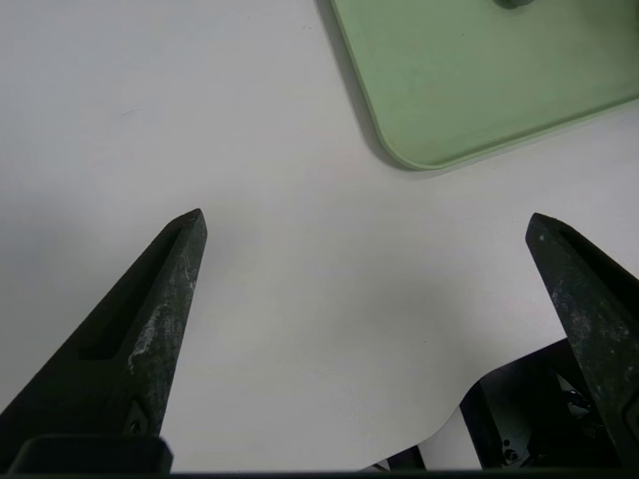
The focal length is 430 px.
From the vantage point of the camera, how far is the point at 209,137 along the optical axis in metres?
0.28

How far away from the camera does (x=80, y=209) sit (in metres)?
0.26

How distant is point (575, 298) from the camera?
0.10 m

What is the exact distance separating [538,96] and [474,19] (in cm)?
7.2

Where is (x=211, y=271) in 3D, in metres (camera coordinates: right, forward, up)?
(-0.066, 0.268, -0.020)

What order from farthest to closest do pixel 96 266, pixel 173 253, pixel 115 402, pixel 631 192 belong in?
pixel 631 192 → pixel 96 266 → pixel 173 253 → pixel 115 402

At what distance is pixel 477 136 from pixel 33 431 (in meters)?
0.30

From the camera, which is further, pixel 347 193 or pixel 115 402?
pixel 347 193

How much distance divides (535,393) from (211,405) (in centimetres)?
32.1

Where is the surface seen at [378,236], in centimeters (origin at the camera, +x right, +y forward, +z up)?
(3.9, 28.4, 0.2)

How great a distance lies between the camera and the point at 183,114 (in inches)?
10.81

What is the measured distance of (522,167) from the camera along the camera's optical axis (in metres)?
0.30

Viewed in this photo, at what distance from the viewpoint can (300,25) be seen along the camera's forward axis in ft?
0.95

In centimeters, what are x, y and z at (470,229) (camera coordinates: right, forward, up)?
(10.4, 29.3, 0.7)

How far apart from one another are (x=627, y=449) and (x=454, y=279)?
209 millimetres

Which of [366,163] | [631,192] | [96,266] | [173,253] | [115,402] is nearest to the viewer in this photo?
[115,402]

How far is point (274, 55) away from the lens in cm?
28.6

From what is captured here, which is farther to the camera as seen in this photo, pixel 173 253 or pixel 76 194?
pixel 76 194

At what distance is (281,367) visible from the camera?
0.27 meters

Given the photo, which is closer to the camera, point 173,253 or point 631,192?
point 173,253

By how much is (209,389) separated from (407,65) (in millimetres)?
249

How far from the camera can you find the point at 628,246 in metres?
0.31

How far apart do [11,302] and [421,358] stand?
250 millimetres
